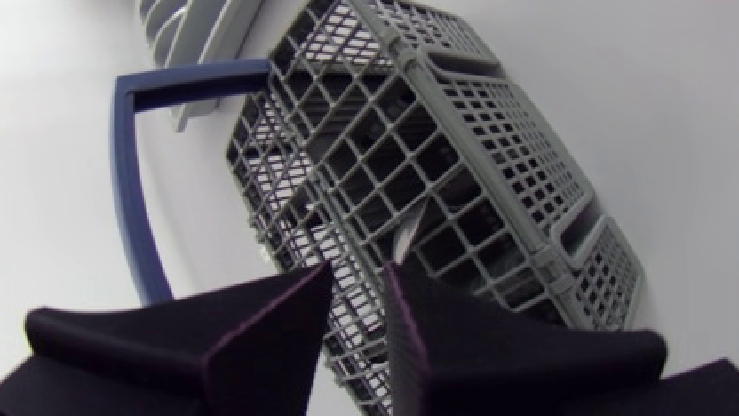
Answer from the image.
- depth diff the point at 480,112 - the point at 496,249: 1.0 inches
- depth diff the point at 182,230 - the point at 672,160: 19.6 inches
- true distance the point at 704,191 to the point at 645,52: 3.4 inches
